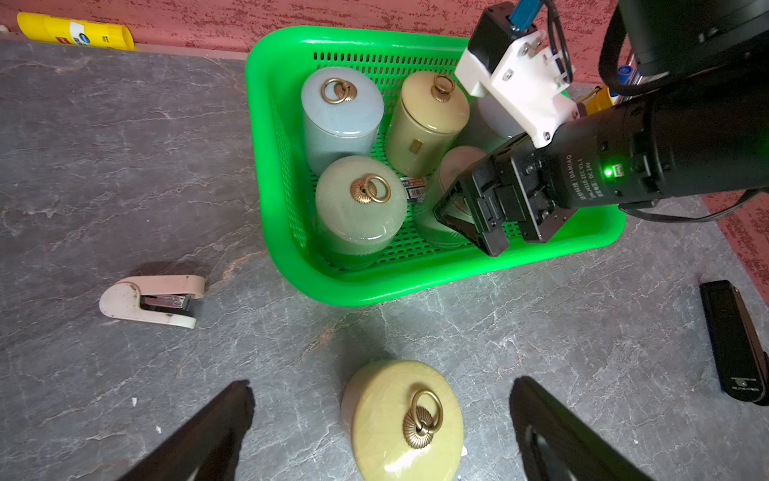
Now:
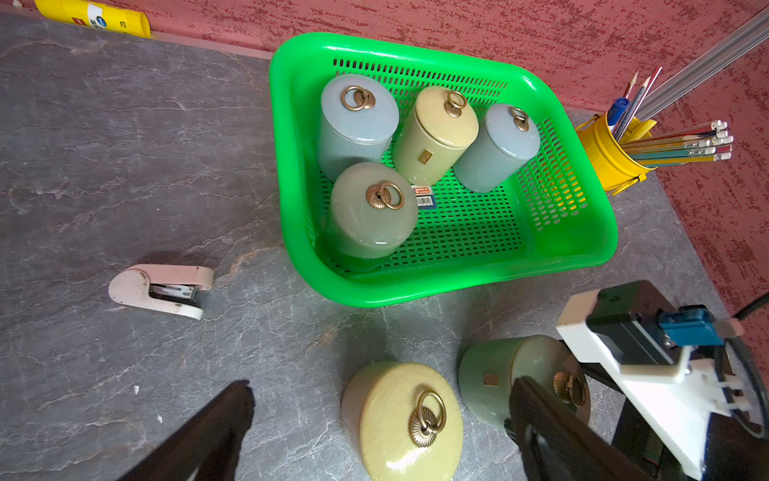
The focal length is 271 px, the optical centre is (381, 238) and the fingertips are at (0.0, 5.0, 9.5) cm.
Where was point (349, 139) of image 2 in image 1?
[332, 134]
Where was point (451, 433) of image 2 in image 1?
[451, 432]
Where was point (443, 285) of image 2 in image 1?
[440, 277]
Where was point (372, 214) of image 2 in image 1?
[358, 209]
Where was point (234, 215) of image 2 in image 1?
[224, 221]
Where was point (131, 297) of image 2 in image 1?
[122, 310]
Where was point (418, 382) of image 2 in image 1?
[412, 380]
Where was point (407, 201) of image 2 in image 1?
[395, 193]
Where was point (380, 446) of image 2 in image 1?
[374, 449]
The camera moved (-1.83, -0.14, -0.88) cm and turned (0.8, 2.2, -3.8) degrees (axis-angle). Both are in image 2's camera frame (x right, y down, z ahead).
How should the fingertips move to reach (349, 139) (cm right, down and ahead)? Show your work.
In image 1: (332, 134)
Lens distortion: small
Without the rotation = (332, 134) rotated by (-0.8, -2.2, 3.8) degrees = (328, 134)
Shift in x = 328 − 349 = -21 px
Pixels from centre = 328 − 381 = -53 px
Depth = (focal length × move right − pixels from centre × move ahead) / shift = (271 × (-1.83) − (-53) × (-0.88)) / (-21) = (-495.93 − 46.64) / (-21) = -542.57 / (-21) = 25.8 cm
Right of the camera ≈ -3.1 cm
Down from the camera ≈ -8.9 cm
From the fingertips = (right, down, depth) − fingertips = (-3.1, -8.9, 25.8) − (0.0, 5.0, 9.5) = (-3.1, -13.9, 16.3) cm
Between the fingers? no
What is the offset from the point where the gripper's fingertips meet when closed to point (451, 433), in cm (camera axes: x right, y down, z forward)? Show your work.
In image 1: (451, 432)
Lens distortion: small
Without the rotation = (451, 432) rotated by (-0.8, -2.2, 3.8) degrees = (428, 440)
Shift in x = 428 − 451 = -23 px
Pixels from centre = 428 − 381 = 47 px
Depth = (focal length × move right − pixels from centre × move ahead) / shift = (271 × (-1.83) − 47 × (-0.88)) / (-23) = (-495.93 − (-41.36)) / (-23) = -454.57 / (-23) = 19.8 cm
Right of the camera ≈ 5.2 cm
Down from the camera ≈ 13.4 cm
From the fingertips = (right, down, depth) − fingertips = (5.2, 13.4, 19.8) − (0.0, 5.0, 9.5) = (5.2, 8.4, 10.3) cm
Between the fingers? no
